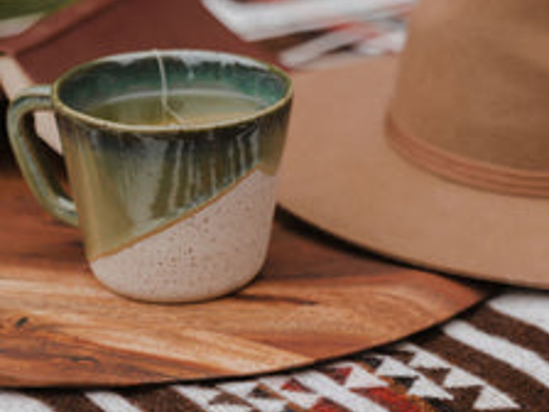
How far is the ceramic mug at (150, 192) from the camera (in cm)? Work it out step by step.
Edge pixels: (7, 133), (287, 133)
Real span ≈ 11.6 cm
Span in the image = 287 − 7 = 280 px
Focal length ≈ 2550 px
Depth = focal length × real span ÷ span in the image = 2550 × 11.6 ÷ 280 = 105.6 cm
